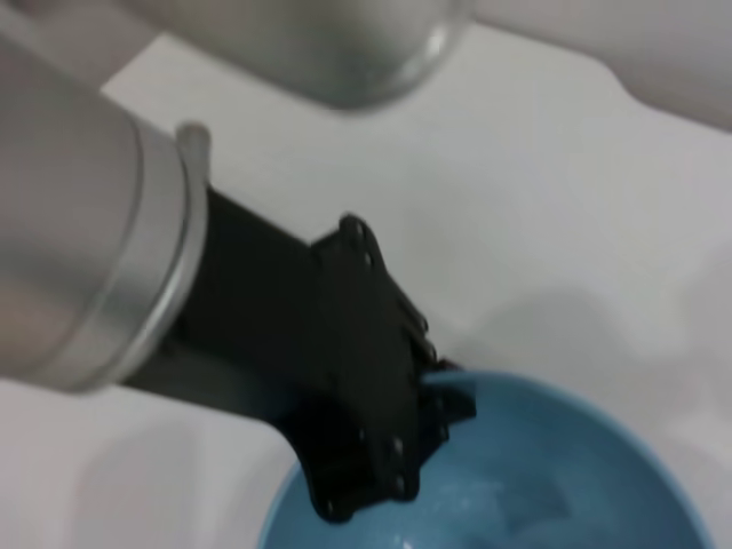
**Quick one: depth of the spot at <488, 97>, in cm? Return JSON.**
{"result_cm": 48.0}

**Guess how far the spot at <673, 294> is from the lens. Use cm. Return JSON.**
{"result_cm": 36.3}

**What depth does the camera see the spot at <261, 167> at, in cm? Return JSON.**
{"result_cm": 51.5}

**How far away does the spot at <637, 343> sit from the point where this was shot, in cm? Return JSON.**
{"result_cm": 35.5}

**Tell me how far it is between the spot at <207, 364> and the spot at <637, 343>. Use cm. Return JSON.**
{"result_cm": 25.5}

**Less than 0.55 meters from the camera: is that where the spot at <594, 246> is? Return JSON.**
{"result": true}

